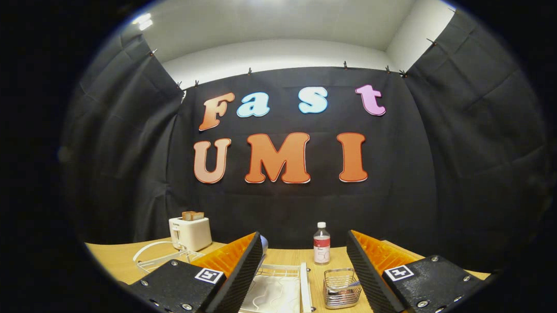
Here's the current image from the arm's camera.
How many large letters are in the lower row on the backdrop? There are three large letters in the lower row.
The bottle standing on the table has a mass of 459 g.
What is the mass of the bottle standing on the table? 459 g
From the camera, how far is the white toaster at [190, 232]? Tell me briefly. 55.4 cm, roughly.
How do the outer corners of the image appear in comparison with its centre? The outer corners are black, whereas the centre is clearly lit.
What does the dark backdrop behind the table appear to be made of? The dark backdrop appears to be made of fabric.
